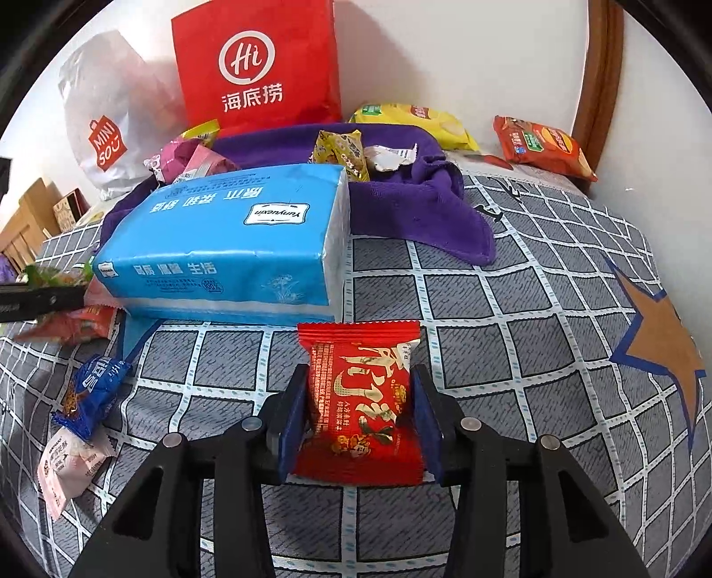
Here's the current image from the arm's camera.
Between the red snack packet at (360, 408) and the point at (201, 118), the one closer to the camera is the red snack packet at (360, 408).
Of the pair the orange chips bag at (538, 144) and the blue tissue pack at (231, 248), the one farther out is the orange chips bag.
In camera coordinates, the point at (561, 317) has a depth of 5 inches.
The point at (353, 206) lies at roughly 7 inches from the camera.
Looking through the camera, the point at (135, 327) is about 5 inches away.
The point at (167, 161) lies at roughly 8 inches from the camera.
